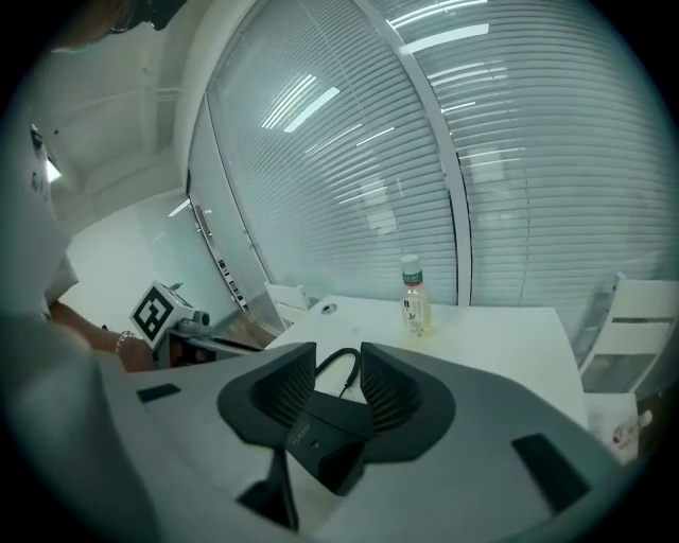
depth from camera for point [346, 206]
19.6 inches.
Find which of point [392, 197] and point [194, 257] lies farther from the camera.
Point [194, 257] is more distant.
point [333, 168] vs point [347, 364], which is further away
That's point [333, 168].
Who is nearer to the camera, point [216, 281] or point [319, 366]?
Pretty sure it's point [319, 366].
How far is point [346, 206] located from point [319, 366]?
Approximately 18.4 inches.
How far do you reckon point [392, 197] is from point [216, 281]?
About 121.1 inches apart.
